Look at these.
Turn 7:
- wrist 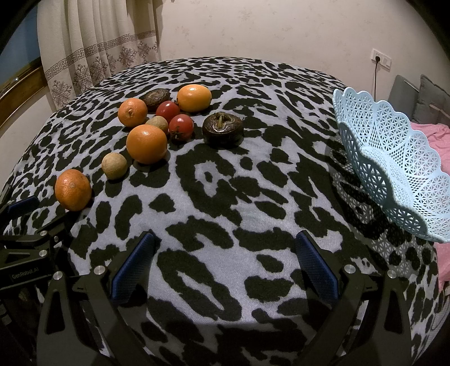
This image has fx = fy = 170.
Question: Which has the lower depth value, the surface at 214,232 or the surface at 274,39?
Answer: The surface at 214,232.

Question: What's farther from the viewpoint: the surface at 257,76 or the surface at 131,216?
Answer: The surface at 257,76.

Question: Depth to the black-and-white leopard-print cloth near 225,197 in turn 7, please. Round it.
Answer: 13 centimeters.

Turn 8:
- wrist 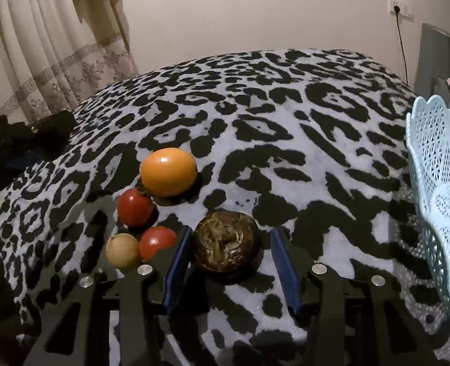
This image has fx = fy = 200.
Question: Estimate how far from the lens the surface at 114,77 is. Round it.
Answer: 99 centimeters.

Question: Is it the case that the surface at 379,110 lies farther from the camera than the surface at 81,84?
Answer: No.

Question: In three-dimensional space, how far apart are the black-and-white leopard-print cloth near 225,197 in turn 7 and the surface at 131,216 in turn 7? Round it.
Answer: 8 centimeters.

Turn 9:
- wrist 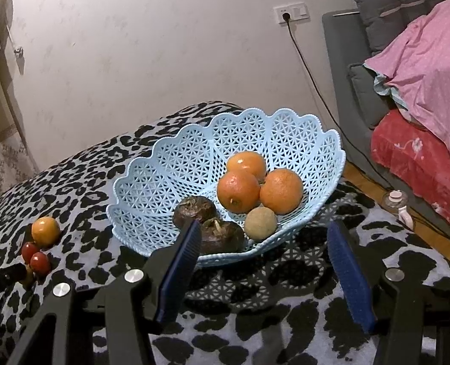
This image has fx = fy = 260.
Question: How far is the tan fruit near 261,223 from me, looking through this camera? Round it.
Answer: 20 centimeters.

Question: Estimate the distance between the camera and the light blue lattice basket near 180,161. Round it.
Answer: 31 centimeters.

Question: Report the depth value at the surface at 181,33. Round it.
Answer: 105 centimeters.

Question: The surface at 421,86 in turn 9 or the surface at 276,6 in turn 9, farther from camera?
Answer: The surface at 276,6 in turn 9.

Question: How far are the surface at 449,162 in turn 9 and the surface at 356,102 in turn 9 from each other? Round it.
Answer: 60 centimeters.

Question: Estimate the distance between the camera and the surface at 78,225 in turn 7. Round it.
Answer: 11 centimeters.

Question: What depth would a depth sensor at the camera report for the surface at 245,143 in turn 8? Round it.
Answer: 17 centimeters.

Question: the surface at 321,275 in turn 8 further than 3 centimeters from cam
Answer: Yes.

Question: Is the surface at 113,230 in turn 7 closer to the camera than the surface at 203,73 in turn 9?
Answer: Yes.

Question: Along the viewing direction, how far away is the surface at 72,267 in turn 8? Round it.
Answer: 13 centimeters.

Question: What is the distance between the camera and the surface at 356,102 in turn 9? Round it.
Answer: 116 centimeters.

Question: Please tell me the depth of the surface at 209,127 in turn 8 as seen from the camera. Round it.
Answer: 20 centimeters.

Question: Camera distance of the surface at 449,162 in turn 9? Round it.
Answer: 68 centimeters.

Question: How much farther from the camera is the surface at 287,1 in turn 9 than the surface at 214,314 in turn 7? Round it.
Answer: 96 centimeters.

